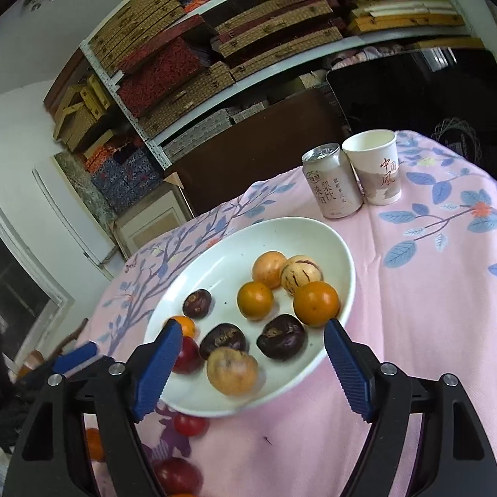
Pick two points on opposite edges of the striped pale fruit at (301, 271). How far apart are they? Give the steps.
Physical span ~ 3.9 cm
Edge pixels: (281, 283), (316, 263)
Span in the image = sqrt((316 - 281)**2 + (283 - 263)**2) = 40 px
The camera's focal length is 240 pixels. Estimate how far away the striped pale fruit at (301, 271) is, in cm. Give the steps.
Depth = focal length * physical span / span in the image = 240 * 3.9 / 40 = 23.4 cm
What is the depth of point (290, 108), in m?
0.855
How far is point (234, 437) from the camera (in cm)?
15.6
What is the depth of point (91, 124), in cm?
101.4
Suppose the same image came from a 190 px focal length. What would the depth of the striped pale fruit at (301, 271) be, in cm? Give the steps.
Depth = focal length * physical span / span in the image = 190 * 3.9 / 40 = 18.5 cm
